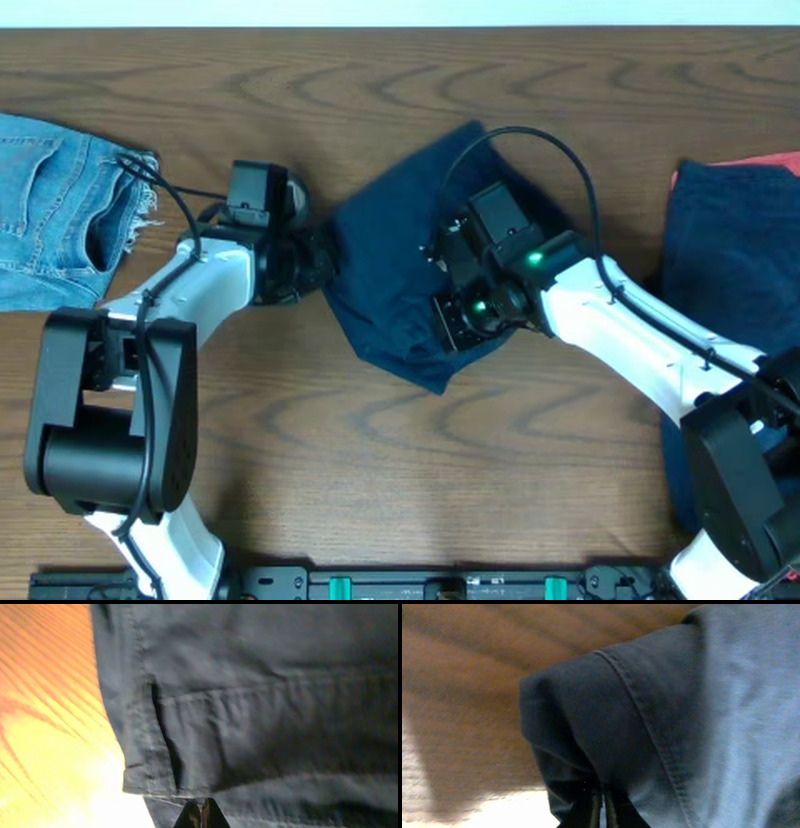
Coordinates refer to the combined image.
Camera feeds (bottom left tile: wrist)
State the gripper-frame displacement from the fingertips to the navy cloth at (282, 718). 4.5 cm to the right / 1.5 cm up / 5.9 cm forward
